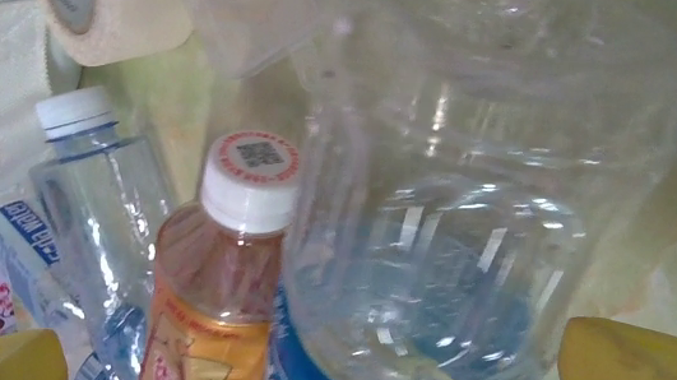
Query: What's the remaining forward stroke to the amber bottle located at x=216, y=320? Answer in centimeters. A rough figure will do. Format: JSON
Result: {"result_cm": 4}
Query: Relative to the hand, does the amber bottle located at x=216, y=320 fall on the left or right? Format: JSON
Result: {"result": "left"}
